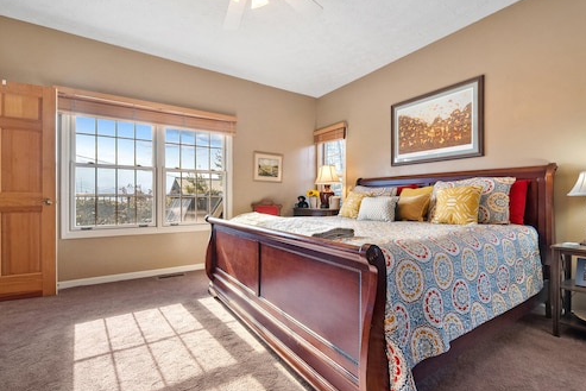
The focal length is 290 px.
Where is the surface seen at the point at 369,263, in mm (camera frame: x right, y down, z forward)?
(309, 279, 1195)

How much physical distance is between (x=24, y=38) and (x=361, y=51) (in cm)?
377

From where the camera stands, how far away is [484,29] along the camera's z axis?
308 centimetres

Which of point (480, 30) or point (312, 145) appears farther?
point (312, 145)

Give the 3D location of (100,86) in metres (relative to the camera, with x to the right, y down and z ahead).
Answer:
(-2.30, -1.30, 3.44)

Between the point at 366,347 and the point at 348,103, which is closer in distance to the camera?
the point at 366,347

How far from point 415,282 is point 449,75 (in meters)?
2.92

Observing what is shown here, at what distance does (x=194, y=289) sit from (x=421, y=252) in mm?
2578

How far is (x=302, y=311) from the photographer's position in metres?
1.66

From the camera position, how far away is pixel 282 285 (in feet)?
6.09

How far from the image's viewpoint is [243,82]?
451cm

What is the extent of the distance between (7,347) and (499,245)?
3430 millimetres

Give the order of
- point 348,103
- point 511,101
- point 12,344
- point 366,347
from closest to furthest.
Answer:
point 366,347
point 12,344
point 511,101
point 348,103

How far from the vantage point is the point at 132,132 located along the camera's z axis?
3.69 meters

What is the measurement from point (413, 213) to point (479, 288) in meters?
1.25

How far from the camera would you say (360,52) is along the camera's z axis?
3.74m

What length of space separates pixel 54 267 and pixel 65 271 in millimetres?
253

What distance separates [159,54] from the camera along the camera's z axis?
12.3 ft

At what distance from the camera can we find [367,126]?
4.33 metres

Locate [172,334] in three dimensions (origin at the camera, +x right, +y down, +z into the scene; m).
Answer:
(-0.91, 1.05, 2.15)

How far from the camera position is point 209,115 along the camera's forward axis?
161 inches

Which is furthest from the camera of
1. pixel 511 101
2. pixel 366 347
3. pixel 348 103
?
pixel 348 103

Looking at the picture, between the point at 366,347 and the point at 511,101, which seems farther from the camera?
the point at 511,101
